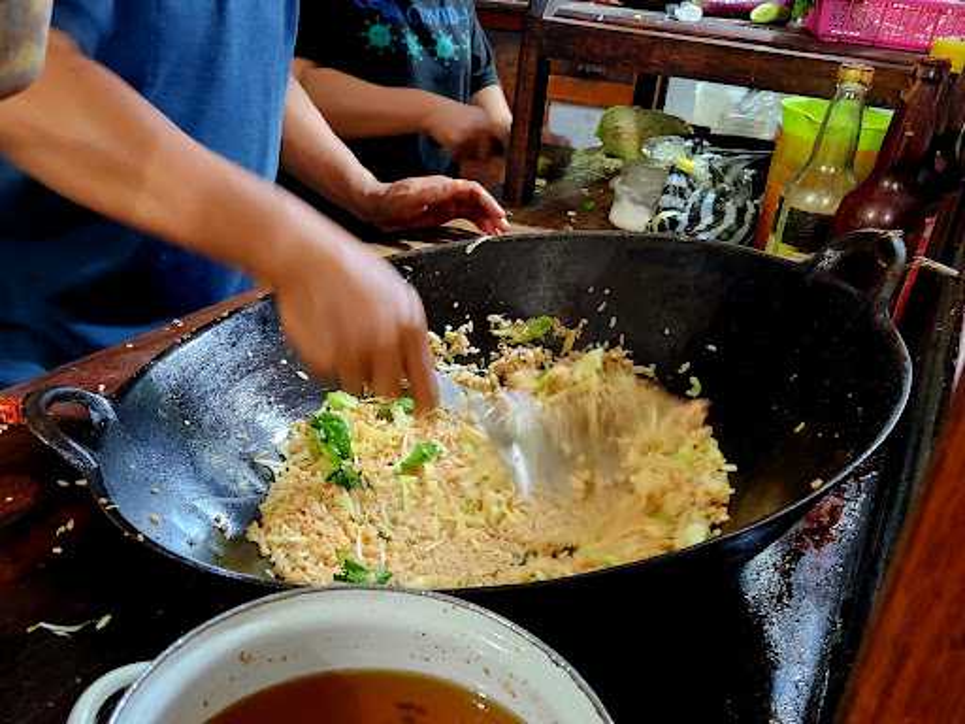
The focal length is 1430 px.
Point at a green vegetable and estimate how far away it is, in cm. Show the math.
Pixel: (636, 129)
Edges: (596, 134), (685, 123)
Size in the image = √((685 - 596)² + (134 - 123)²) = 90 px
Real size ≈ 10.3 cm
Depth = focal length × real size / size in the image = 1430 × 10.3 / 90 = 163.7 cm
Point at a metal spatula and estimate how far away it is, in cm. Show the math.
Pixel: (513, 432)
Edges: (438, 372), (566, 483)
Size in the image = √((566 - 438)² + (483 - 372)²) = 169 px
Real size ≈ 13.0 cm
Depth = focal length × real size / size in the image = 1430 × 13.0 / 169 = 110.0 cm
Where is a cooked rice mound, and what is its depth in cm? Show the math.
Pixel: (481, 493)
Edges: (251, 526), (715, 444)
Size in the image = √((715 - 251)² + (526 - 444)²) = 471 px
Real size ≈ 33.6 cm
Depth = focal length × real size / size in the image = 1430 × 33.6 / 471 = 102.0 cm
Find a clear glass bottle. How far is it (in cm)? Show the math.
Pixel: (824, 172)
Edges: (788, 257), (866, 66)
Size in the image = √((866 - 788)² + (257 - 66)²) = 206 px
Real size ≈ 18.3 cm
Depth = focal length × real size / size in the image = 1430 × 18.3 / 206 = 127.0 cm
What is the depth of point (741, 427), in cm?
107.8
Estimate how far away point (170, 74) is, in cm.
113.6
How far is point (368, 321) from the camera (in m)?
0.854
